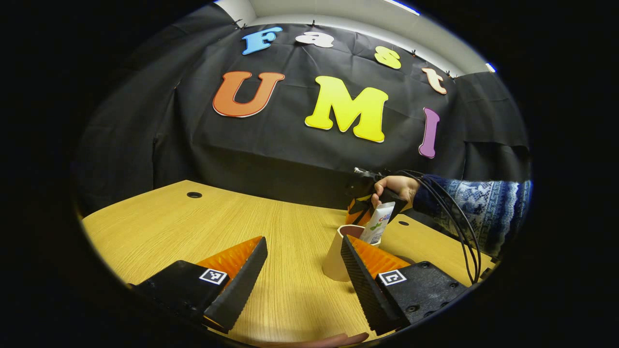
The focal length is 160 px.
Question: From the camera, how far is the desk seen at 194,227?
Options: 65.1 cm | 105.7 cm | 24.6 cm | 40.0 cm
Answer: 24.6 cm

Question: What is the true 3D distance from the desk seen at 194,227 to the point at 279,152?
Options: 40.8 cm | 13.5 cm | 23.5 cm
Answer: 40.8 cm

Question: depth check: the point at 328,280 beyond the point at 279,152?
Options: No | Yes
Answer: No

Question: Estimate depth: the point at 297,152.
Options: 26.7 cm | 18.4 cm | 38.8 cm | 56.4 cm
Answer: 56.4 cm

Question: Quick one: depth of the point at 262,201?
Options: 54.8 cm | 79.3 cm
Answer: 54.8 cm

Question: How far is the point at 269,150 to the point at 215,181?
Options: 27.0 cm | 113.6 cm | 55.4 cm
Answer: 27.0 cm

Question: Is the point at 361,77 more than 100 cm from where the picture was taken?
Options: No | Yes
Answer: No

